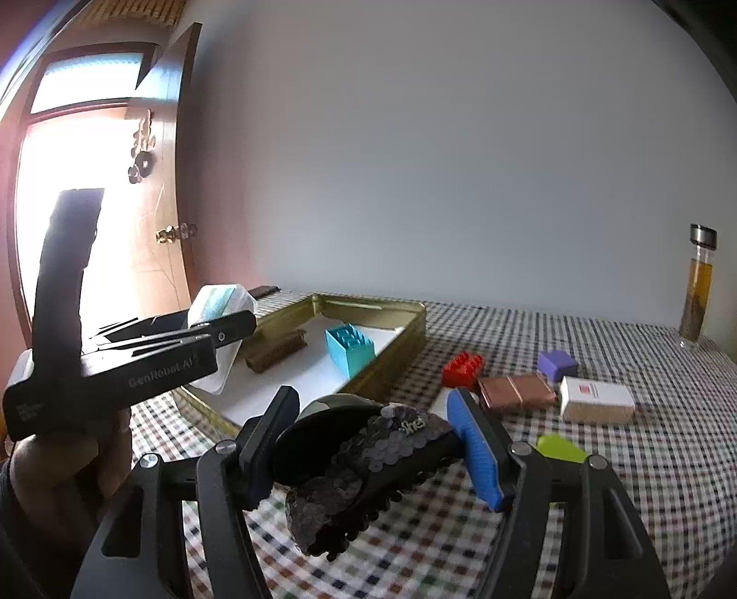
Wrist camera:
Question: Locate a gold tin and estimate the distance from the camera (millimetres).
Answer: (x=406, y=330), 302 mm

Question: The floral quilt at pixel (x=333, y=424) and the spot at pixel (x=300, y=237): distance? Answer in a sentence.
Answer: I can't find the floral quilt in this picture.

